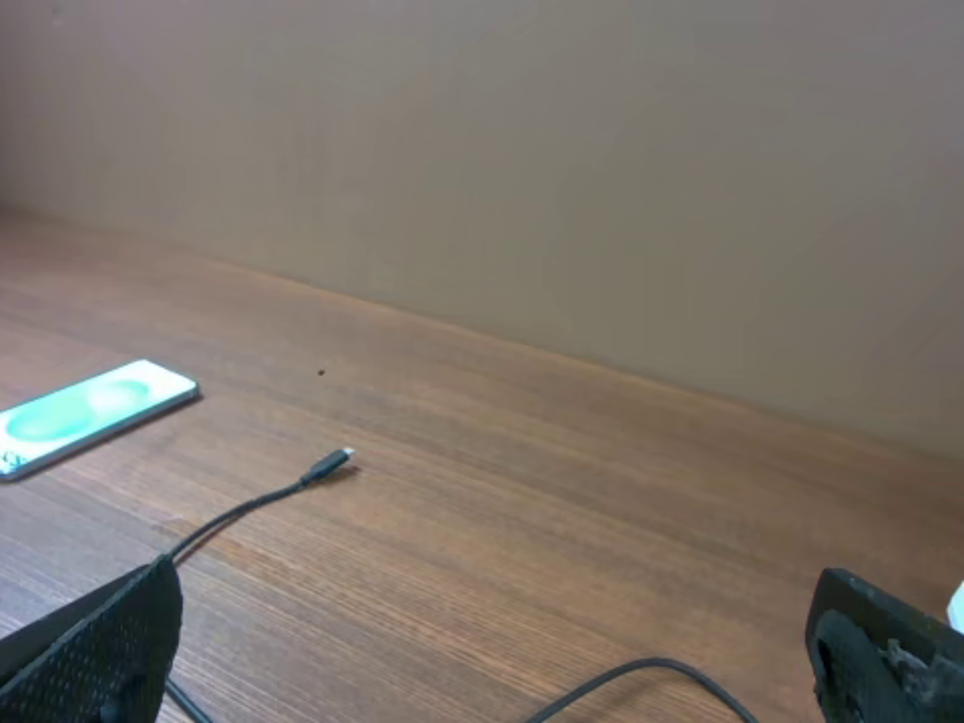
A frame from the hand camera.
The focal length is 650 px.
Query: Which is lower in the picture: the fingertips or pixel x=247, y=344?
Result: The fingertips are lower in the picture.
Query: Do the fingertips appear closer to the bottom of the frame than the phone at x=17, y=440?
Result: Yes.
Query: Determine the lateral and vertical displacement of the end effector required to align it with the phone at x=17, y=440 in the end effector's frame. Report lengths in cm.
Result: Move 30.4 cm left and 14.5 cm down.
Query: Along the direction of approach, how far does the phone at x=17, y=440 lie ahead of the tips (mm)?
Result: Something like 275 mm.
